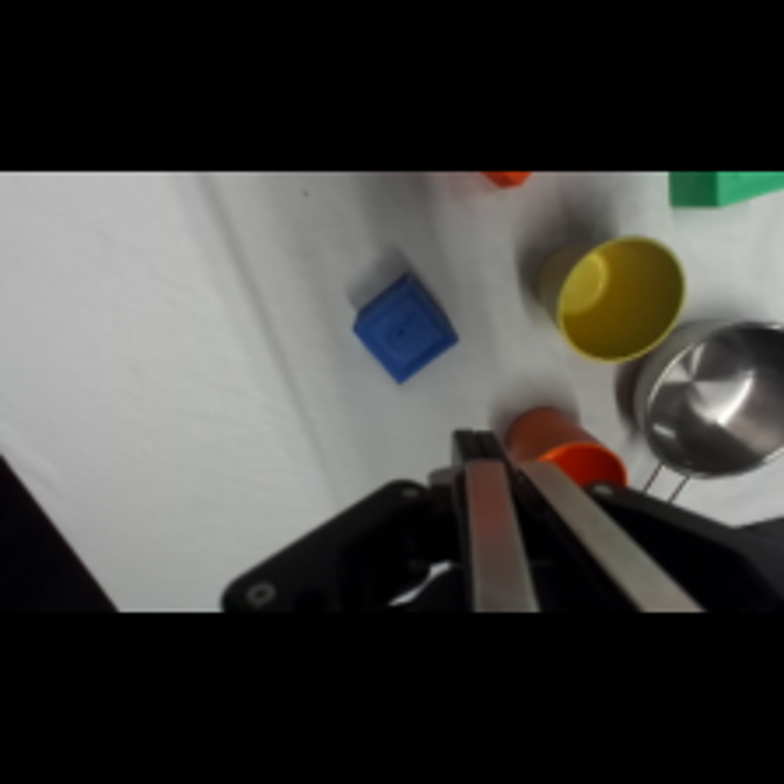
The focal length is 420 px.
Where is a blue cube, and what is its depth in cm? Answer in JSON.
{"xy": [404, 327], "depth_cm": 30.6}
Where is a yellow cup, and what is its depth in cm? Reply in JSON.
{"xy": [617, 299], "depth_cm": 32.6}
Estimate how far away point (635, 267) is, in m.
0.302
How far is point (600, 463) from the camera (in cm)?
33.4
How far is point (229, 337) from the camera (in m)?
0.359
